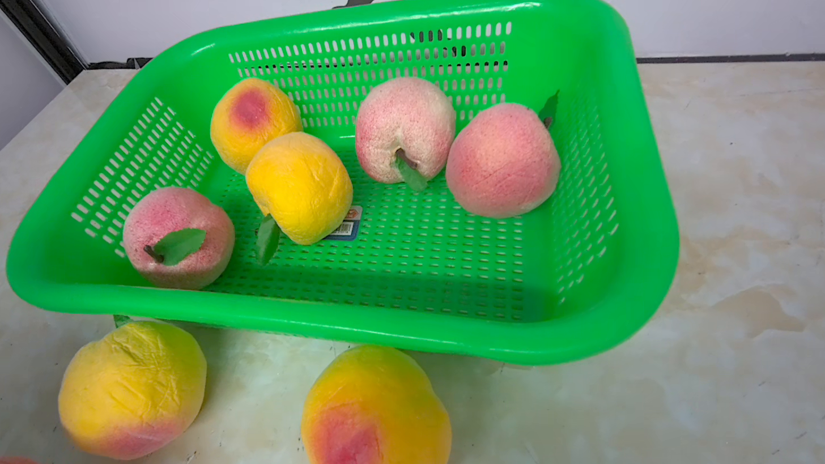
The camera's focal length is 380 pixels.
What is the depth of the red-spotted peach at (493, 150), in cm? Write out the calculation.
Physical size: about 6.9 cm
Endpoints: (476, 116), (525, 212)
Size in pixels = sqrt((525 - 476)^2 + (212 - 116)^2) = 108 px
Depth = focal length * physical size / size in pixels = 380 * 6.9 / 108 = 24.3 cm
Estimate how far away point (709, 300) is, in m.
0.24
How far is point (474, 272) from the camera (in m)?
0.28
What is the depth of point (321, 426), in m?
0.18
